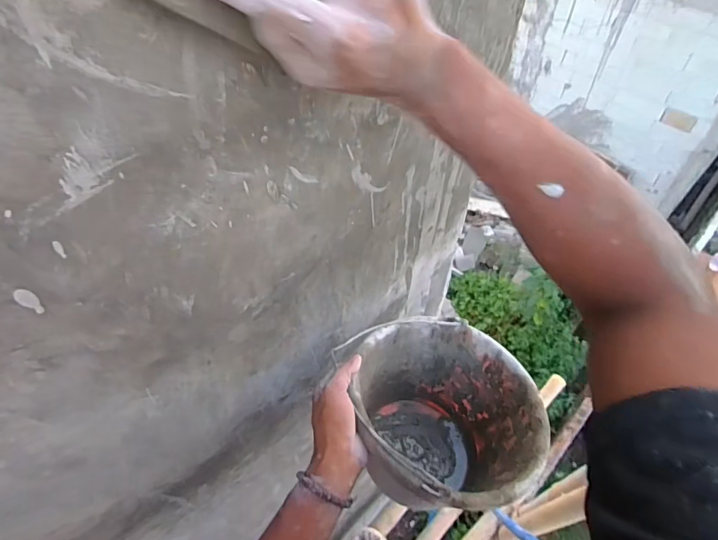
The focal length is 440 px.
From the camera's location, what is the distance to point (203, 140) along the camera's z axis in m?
0.300

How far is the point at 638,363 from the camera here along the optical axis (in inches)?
11.91

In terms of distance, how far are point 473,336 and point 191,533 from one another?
505 millimetres

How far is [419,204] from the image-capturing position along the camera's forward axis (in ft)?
1.865

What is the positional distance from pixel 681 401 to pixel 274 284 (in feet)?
1.121

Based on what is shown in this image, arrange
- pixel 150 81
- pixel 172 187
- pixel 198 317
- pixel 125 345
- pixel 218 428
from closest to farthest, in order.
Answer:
pixel 150 81, pixel 172 187, pixel 125 345, pixel 198 317, pixel 218 428

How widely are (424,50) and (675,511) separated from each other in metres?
0.297

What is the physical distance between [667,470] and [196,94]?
0.351 m

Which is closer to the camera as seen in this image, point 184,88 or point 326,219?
point 184,88

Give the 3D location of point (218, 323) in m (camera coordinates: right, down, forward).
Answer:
(-0.134, 0.051, 0.417)

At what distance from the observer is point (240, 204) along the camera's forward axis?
357 mm

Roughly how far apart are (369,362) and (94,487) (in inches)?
12.63

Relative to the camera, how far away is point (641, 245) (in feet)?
1.006

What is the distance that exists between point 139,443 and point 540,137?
44.9 cm

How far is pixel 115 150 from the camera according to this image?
26.2 centimetres

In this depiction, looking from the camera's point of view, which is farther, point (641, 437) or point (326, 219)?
point (326, 219)

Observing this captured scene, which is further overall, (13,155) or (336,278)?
(336,278)

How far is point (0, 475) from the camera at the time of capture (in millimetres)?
334

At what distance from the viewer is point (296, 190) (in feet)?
1.295

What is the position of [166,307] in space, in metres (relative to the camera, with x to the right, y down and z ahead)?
(-0.158, 0.031, 0.361)

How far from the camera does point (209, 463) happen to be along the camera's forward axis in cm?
55.9

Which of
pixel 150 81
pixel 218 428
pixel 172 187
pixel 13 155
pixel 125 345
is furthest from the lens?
pixel 218 428

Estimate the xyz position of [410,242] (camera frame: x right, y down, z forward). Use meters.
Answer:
(0.072, -0.038, 0.613)
